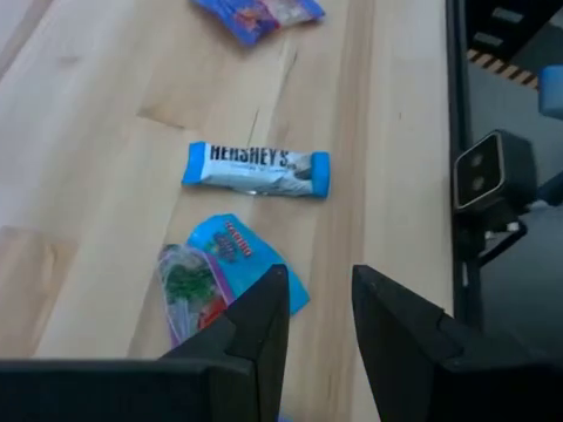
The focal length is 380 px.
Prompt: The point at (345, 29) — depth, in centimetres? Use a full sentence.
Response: The range from the camera to the point at (345, 29) is 32.8cm.

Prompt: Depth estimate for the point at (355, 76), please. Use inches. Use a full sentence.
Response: From the viewpoint of this photo, the point at (355, 76) is 12.1in away.

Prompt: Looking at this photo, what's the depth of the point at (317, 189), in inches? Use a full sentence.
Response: The point at (317, 189) lies at roughly 9.8in from the camera.

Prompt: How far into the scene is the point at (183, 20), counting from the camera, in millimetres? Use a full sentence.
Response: The range from the camera to the point at (183, 20) is 298mm.

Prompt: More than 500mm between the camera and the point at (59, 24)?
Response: no

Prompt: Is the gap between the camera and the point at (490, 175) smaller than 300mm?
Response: yes

